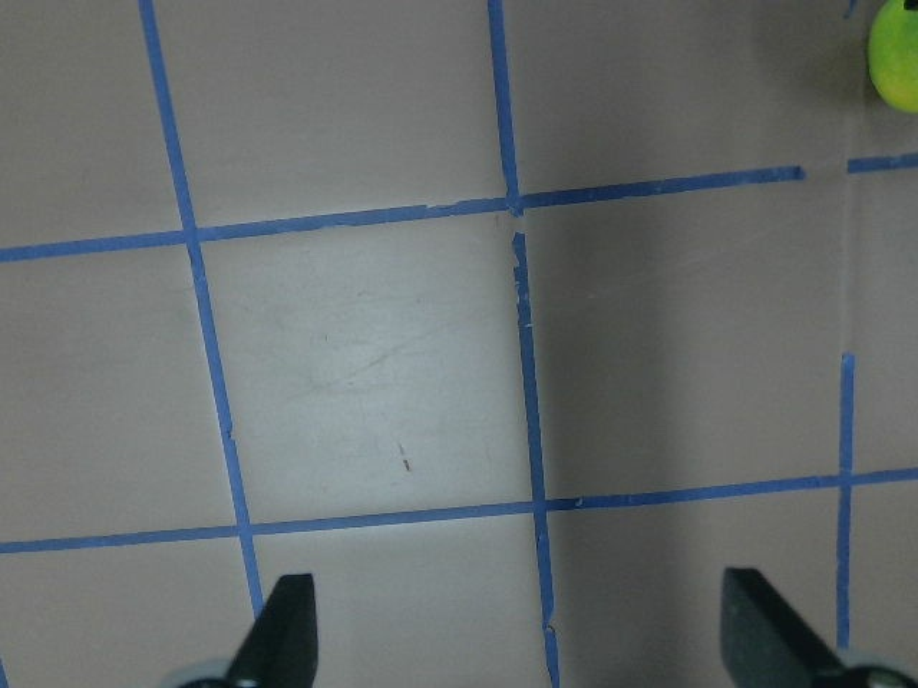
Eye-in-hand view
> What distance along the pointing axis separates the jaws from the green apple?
10.7 inches
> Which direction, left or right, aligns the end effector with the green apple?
Right
